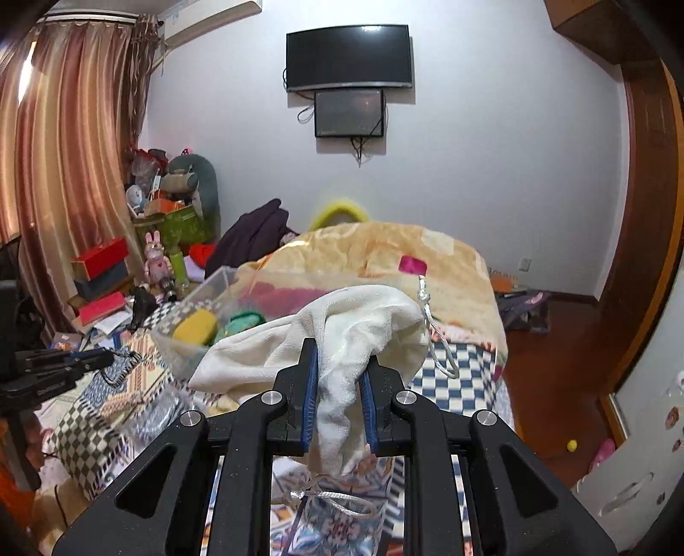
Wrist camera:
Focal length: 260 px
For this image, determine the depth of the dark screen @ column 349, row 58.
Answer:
1081 mm.
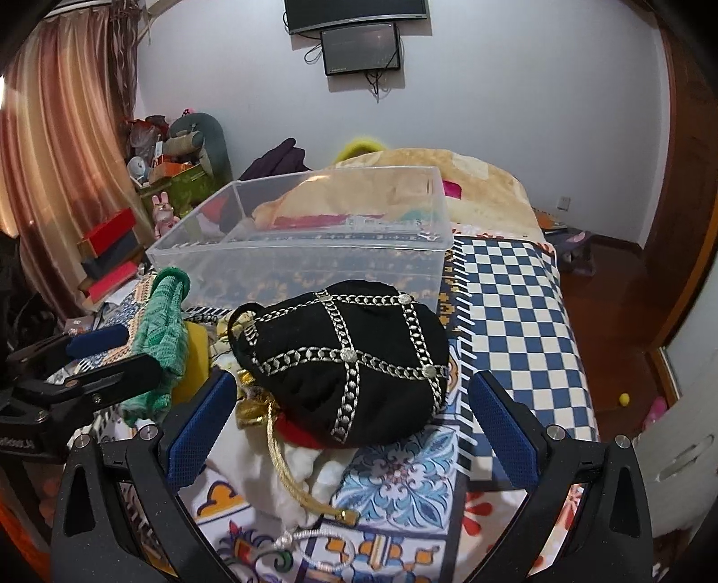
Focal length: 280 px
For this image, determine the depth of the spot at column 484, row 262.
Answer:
247 mm.
